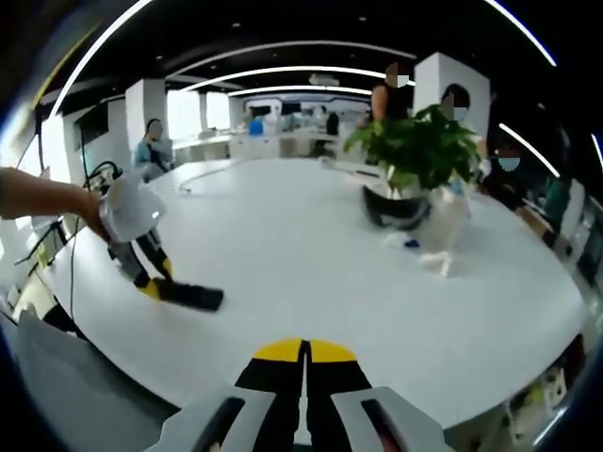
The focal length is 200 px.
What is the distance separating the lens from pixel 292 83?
4.05m

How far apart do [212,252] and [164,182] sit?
776mm

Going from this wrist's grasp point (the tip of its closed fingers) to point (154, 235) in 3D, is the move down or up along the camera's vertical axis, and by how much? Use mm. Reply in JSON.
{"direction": "up", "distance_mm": 67}

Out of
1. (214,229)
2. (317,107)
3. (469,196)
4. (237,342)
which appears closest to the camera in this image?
(237,342)

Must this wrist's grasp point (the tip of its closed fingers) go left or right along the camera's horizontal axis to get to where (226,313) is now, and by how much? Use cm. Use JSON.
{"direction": "left", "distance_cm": 11.8}

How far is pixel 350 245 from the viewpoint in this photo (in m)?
0.39

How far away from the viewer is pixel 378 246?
1.283ft

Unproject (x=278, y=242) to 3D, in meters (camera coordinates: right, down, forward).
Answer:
(-0.049, -0.002, 0.393)

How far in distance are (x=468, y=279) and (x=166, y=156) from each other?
2772mm

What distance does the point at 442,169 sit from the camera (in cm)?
35.0

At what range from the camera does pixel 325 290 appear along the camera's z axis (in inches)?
11.57

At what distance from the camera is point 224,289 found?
28.8cm

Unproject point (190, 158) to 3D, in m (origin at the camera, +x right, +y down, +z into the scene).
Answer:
(-1.883, -1.419, 2.730)

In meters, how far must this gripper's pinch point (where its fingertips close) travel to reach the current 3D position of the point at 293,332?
0.12

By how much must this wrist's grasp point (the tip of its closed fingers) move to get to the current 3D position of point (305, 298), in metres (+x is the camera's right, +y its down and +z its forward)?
(-0.008, 0.024, 0.154)

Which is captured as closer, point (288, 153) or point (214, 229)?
point (214, 229)

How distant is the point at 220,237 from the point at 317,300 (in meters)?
0.25

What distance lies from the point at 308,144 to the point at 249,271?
3812 millimetres

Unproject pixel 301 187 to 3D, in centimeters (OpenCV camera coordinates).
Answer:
(-0.8, -18.9, 65.9)

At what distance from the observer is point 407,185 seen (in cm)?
41.8

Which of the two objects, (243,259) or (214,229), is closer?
(243,259)

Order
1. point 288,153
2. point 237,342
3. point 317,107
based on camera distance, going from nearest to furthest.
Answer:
point 237,342 < point 288,153 < point 317,107

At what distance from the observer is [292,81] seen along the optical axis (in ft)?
13.17

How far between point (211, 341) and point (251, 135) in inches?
131.31

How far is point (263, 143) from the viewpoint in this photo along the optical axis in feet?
7.95

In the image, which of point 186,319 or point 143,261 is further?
point 143,261

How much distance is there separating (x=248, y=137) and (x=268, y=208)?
8.282 feet
